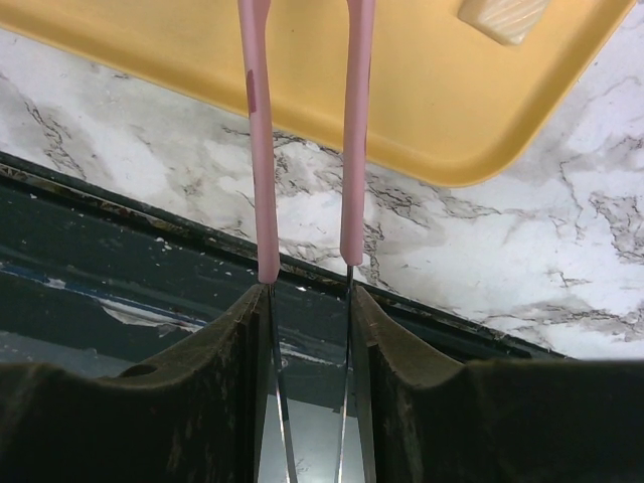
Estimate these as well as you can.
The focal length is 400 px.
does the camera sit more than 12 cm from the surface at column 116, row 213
yes

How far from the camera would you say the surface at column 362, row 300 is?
The surface at column 362, row 300 sits about 12.3 cm away.

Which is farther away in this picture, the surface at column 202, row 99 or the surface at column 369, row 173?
Probably the surface at column 369, row 173.

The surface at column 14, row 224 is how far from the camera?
The depth is 22.4 cm.

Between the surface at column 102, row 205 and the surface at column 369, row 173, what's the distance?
I get 15.3 cm.

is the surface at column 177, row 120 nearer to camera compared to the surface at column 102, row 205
yes

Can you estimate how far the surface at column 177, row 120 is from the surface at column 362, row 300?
About 13.2 cm, straight-line.

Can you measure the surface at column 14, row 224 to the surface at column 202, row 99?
I'd say 14.7 cm.

